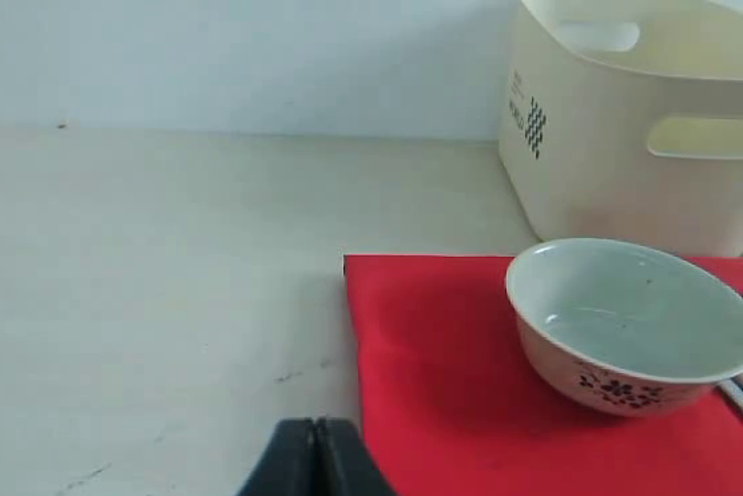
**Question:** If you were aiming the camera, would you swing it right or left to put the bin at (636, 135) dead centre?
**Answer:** right

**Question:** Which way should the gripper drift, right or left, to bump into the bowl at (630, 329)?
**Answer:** right

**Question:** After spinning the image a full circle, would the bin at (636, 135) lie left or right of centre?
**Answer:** right

